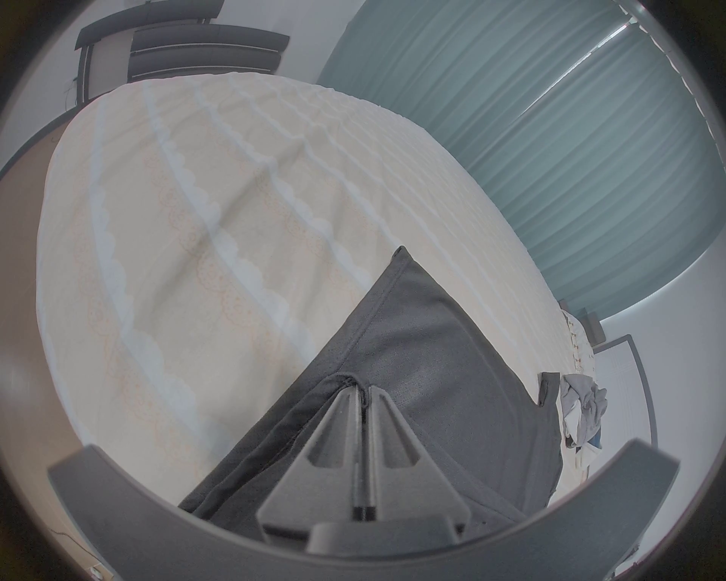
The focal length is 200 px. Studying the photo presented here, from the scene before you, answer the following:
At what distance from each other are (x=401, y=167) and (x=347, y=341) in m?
0.367

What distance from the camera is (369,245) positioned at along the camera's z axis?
0.194 meters

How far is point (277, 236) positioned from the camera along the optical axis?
14.2cm

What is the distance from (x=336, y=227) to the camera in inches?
7.05

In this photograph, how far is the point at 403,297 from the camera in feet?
0.580

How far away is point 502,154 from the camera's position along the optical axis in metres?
0.932

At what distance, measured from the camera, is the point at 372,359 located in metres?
0.136

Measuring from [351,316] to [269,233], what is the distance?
90 mm

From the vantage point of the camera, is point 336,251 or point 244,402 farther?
point 336,251

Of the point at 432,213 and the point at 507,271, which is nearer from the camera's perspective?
the point at 432,213

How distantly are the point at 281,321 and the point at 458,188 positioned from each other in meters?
0.659

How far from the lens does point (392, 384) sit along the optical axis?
13.5 centimetres

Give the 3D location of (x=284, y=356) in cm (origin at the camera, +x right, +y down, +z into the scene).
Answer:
(-4.6, 3.9, 11.0)

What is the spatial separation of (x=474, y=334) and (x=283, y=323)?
0.208 m

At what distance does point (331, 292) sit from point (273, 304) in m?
0.045

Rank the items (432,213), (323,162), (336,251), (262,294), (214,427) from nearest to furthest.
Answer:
(214,427) < (262,294) < (336,251) < (323,162) < (432,213)

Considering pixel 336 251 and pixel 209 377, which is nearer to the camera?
pixel 209 377

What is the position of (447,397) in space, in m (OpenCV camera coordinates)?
(0.078, 0.097, 0.155)

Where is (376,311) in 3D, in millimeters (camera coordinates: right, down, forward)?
(12, 17, 156)

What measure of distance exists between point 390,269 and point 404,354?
80 millimetres

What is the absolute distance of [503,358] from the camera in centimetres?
24.3

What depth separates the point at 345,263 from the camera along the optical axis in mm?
167

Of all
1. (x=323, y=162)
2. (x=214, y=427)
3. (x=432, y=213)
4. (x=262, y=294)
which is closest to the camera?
(x=214, y=427)
